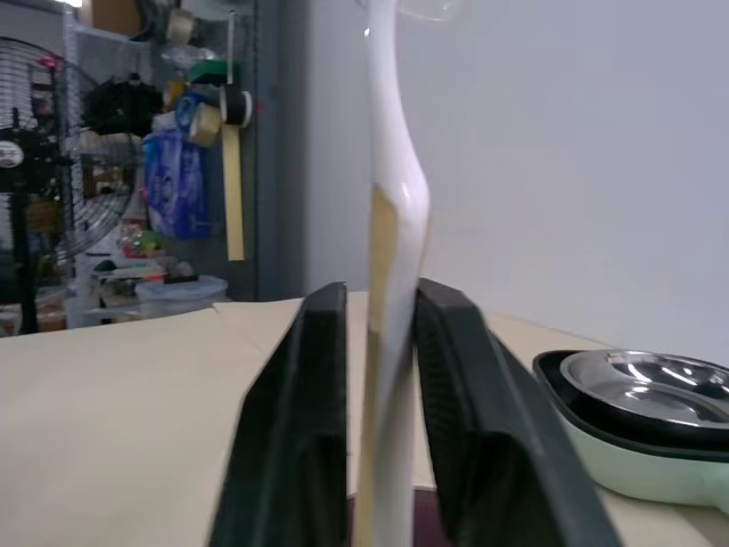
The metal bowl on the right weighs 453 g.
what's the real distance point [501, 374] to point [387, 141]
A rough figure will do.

Just about 2 in.

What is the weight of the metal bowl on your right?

The metal bowl weighs 453 g.

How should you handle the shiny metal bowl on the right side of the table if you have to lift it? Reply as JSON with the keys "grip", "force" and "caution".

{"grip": "pinch the rim with one finger inside and one outside", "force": "gentle but firm", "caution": "the smooth metal may slip, so lift slowly and keep it level"}

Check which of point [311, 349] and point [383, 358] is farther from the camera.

Point [383, 358] is further away.

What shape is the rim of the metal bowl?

Round

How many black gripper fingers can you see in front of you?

Two fingers

